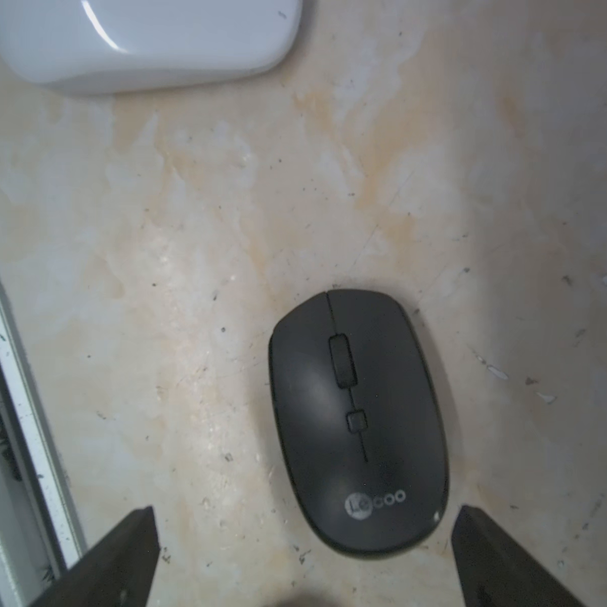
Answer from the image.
[INFO] the white mouse located at <83, 47> in-plane gripper correction (mm): left: 70, up: 110
[INFO] offset to the matte black mouse located at <356, 412>, gripper frame (mm): right: 15, up: 10, forward: 26
[INFO] the white mouse located at <83, 47> camera range (mm): 105
